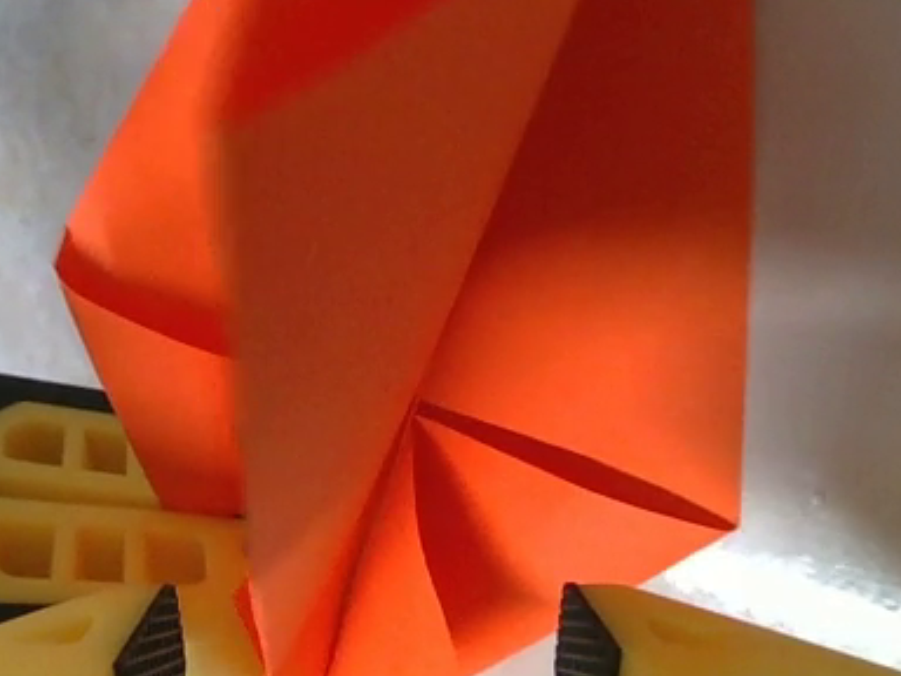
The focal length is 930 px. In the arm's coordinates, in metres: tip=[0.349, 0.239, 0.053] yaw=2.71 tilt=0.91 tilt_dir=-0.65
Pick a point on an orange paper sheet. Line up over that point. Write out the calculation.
Orange paper sheet: at (446, 433)
Spot straight below the gripper: (604, 507)
Error right in the image ≈ -0.021 m
Error up in the image ≈ 0.006 m
Image right, in the arm's axes = (cos(yaw), sin(yaw)) = (cos(2.71), sin(2.71)) = (-0.908, 0.418)
Image up, in the arm's axes = (-sin(yaw), cos(yaw)) = (-0.418, -0.908)
Move = error right × image right + error up × image up = -0.021 × (-0.908, 0.418) + 0.006 × (-0.418, -0.908) = (0.017, -0.014) m
Goal = tip + move = (0.349, 0.239) + (0.017, -0.014) = (0.366, 0.225) m
Length of the move = √(0.017² + (-0.014)²) = 0.022 m
Already lined up (within 0.02 m)? 0.022 ≥ 0.02, so no
